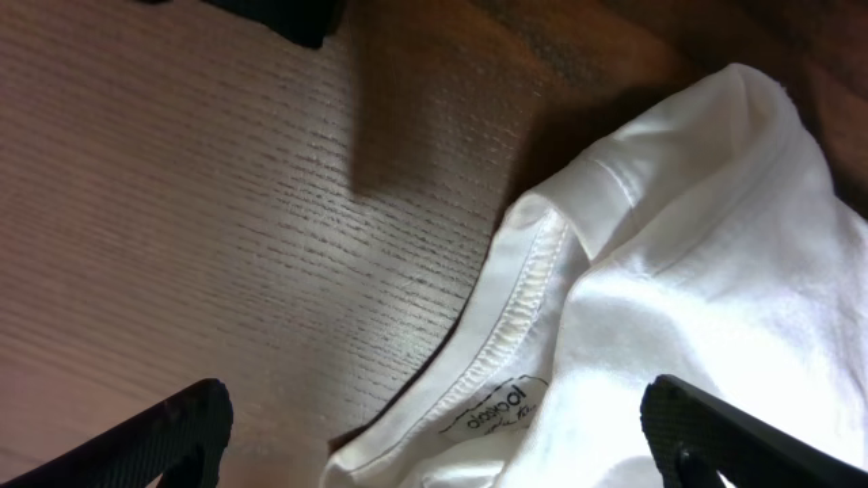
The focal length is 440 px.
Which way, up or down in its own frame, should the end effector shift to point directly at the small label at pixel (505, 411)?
Go down.

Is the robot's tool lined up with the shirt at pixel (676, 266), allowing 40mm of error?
no

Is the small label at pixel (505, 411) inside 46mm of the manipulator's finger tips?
no

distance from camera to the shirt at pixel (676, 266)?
The shirt at pixel (676, 266) sits about 110mm away.

